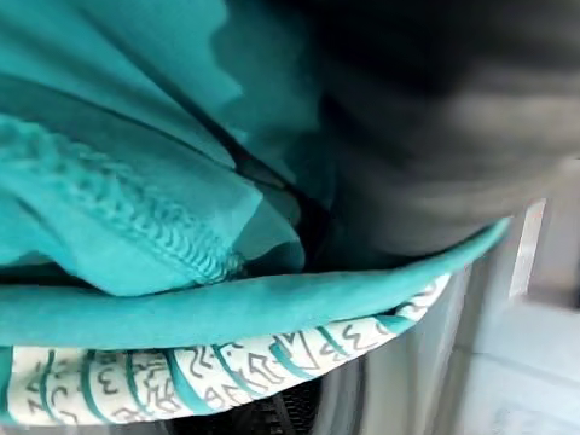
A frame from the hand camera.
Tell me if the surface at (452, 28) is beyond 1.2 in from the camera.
Yes
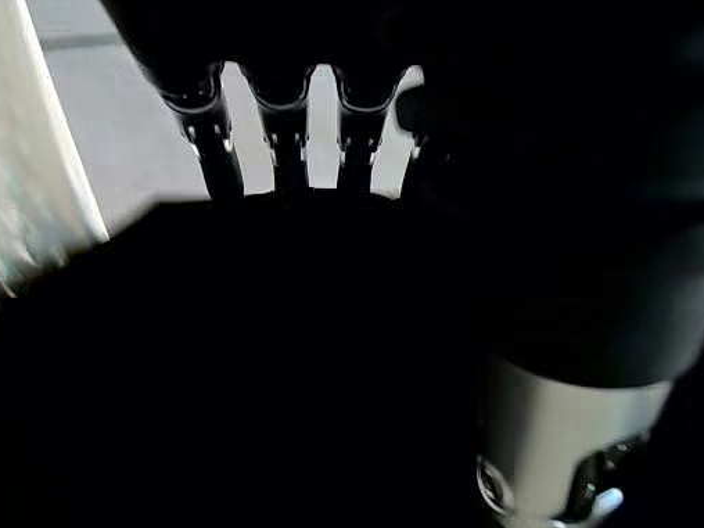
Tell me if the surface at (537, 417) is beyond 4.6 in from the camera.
No
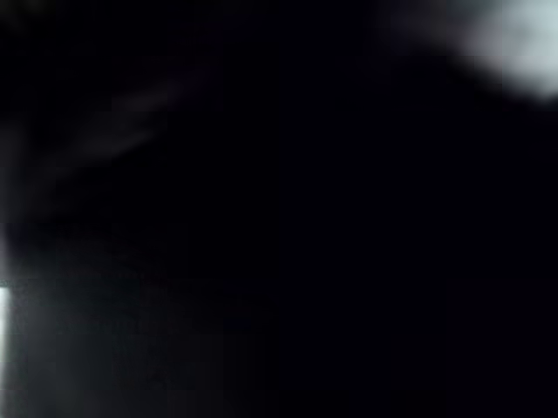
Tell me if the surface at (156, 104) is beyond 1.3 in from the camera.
Yes
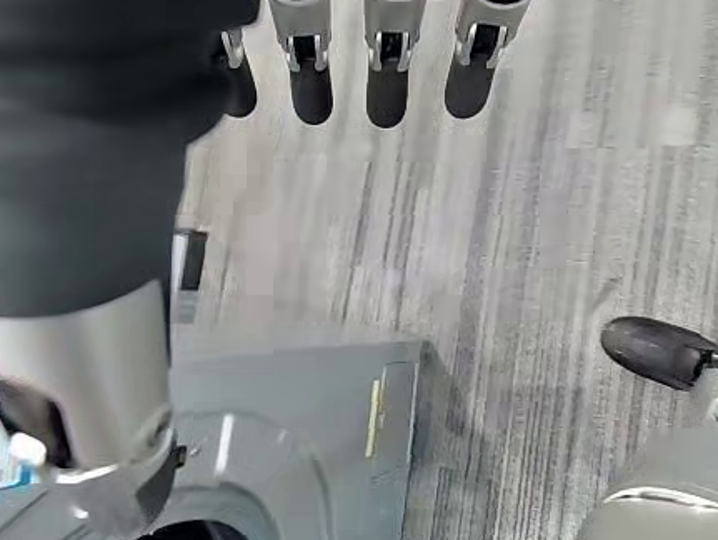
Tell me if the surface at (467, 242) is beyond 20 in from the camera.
Yes
